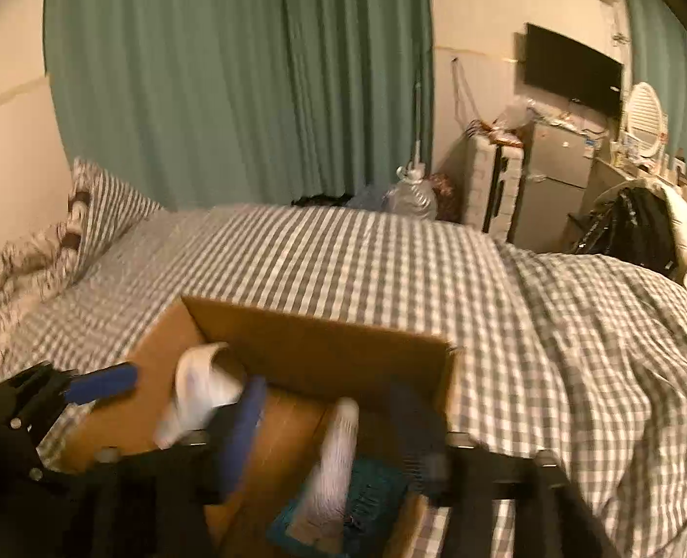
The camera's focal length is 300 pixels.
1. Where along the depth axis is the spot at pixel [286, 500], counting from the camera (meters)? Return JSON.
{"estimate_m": 0.180}
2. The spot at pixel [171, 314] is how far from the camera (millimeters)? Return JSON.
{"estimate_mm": 215}
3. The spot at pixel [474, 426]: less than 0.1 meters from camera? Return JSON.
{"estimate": false}
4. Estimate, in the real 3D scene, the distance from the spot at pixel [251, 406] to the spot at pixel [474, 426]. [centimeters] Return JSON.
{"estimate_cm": 20.7}
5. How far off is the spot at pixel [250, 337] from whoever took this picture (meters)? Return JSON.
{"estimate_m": 0.221}
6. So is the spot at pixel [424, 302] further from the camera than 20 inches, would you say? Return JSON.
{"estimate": false}
